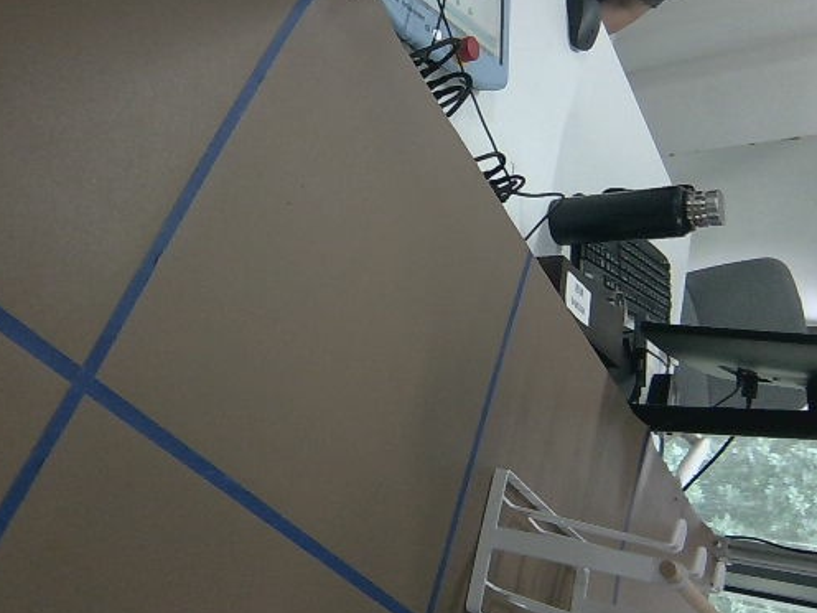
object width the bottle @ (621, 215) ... 6.6 cm
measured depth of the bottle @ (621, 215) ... 106.4 cm
